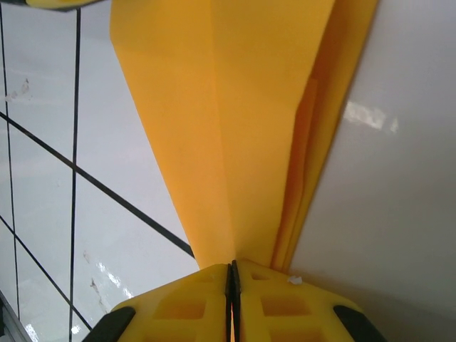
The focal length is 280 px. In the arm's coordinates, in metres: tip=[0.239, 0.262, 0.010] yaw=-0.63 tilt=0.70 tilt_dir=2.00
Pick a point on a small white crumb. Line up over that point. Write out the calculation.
Small white crumb: at (296, 281)
Where the gripper would land: (239, 274)
Error right in the image ≈ 0.023 m
Error up in the image ≈ 0.007 m, ignoring height (the point only appears below the landing spot because of the viewpoint)
Image right, in the arm's axes = (cos(yaw), sin(yaw)) = (cos(-0.63), sin(-0.63)) = (0.808, -0.589)
Image up, in the arm's axes = (-sin(yaw), cos(yaw)) = (0.589, 0.808)
Move = error right · image right + error up · image up = 0.023 · (0.808, -0.589) + 0.007 · (0.589, 0.808) = (0.023, -0.008) m
Goal = tip + move = (0.239, 0.262) + (0.023, -0.008) = (0.262, 0.254) m
Distance to move = √(0.023² + (-0.008)²) = 0.024 m
Lined up already (within 0.02 m)? 0.024 ≥ 0.02, so no
